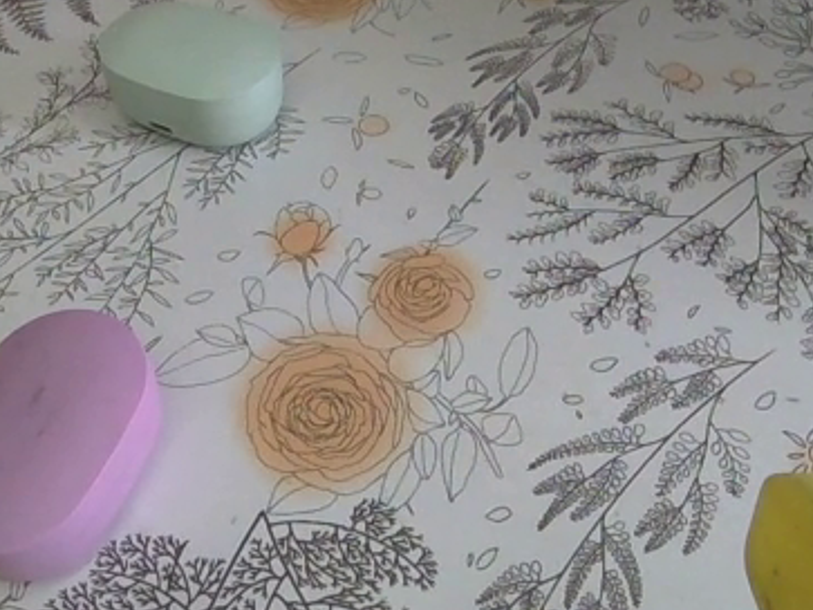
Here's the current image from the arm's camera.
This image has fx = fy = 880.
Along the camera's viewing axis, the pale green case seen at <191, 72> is 25.9 cm out.
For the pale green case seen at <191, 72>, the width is 5.3 cm.
